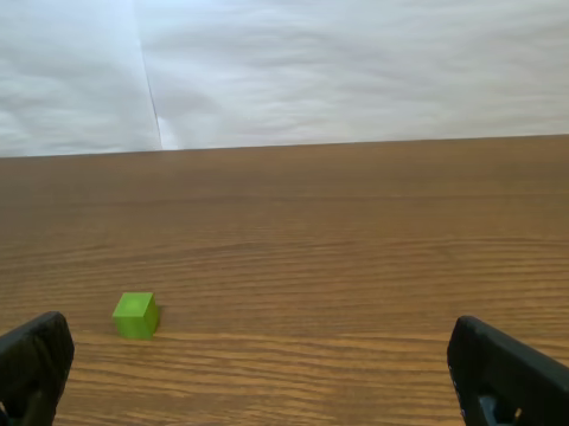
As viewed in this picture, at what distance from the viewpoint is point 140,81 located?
1.919 ft

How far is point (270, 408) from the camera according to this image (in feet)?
0.841

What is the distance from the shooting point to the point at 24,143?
64.9 centimetres

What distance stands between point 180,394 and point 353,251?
0.215 meters

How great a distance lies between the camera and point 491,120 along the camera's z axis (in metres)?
0.608

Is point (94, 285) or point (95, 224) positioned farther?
point (95, 224)

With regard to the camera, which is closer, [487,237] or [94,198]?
[487,237]

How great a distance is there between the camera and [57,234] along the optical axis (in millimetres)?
445

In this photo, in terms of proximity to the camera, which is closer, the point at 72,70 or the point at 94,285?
the point at 94,285

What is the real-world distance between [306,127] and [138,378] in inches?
17.81

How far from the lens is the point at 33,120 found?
0.624 metres

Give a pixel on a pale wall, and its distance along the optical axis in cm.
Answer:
(353,71), 57.2 cm

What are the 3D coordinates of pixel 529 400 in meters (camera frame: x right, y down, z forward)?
(0.040, 0.031, 0.066)

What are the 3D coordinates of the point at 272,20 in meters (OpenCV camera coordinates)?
(-0.018, -0.267, 0.536)

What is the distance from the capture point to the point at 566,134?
0.619 m

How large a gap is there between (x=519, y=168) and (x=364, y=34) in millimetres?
277

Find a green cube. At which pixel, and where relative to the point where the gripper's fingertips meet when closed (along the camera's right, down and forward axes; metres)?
[135,314], offset (-0.113, 0.051, 0.202)

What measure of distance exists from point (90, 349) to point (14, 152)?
0.531 m

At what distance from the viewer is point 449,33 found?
54.2cm
